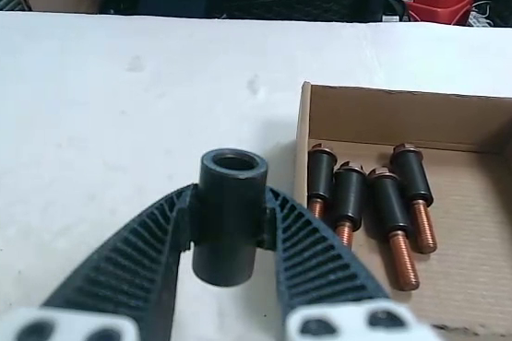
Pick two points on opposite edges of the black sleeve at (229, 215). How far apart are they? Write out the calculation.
Real size: about 4.4 cm
Edges: (227, 287), (232, 149)
Size in the image = sqrt((232 - 227)^2 + (287 - 149)^2) = 138 px
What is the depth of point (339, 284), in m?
0.09
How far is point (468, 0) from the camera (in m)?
1.29
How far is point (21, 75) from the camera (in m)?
0.37
